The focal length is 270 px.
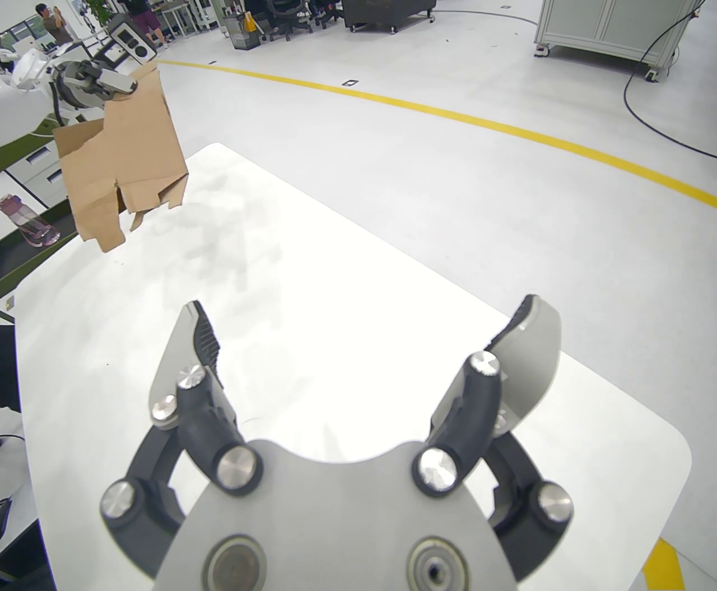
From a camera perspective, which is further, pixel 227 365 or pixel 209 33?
pixel 209 33

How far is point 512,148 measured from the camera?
1.390 metres

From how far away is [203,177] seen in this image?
0.597m

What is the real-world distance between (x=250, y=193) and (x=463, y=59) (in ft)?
8.849

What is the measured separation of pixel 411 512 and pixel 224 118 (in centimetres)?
266.4

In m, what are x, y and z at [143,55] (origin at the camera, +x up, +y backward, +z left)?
(0.362, -0.392, 0.339)

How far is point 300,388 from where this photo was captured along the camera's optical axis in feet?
1.039

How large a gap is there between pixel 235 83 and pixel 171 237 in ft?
9.488

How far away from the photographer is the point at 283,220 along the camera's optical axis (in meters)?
0.477

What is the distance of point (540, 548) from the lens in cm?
5.1

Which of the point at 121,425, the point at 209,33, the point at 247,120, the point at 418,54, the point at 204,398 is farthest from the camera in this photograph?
the point at 209,33

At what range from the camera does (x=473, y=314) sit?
325 mm

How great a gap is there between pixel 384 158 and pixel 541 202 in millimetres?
818

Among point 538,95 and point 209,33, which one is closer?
point 538,95

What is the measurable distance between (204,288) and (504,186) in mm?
1332

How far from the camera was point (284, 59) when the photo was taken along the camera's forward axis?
2738mm

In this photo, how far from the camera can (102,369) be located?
378 millimetres

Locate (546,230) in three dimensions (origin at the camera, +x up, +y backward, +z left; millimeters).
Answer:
(202, -1052, -785)

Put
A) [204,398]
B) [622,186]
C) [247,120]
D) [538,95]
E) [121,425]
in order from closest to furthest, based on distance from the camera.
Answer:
1. [204,398]
2. [121,425]
3. [622,186]
4. [538,95]
5. [247,120]

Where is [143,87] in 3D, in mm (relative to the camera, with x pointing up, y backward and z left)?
(259, -333, 283)

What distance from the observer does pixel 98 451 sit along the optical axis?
0.314 metres

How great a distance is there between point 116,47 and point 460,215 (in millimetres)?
1153
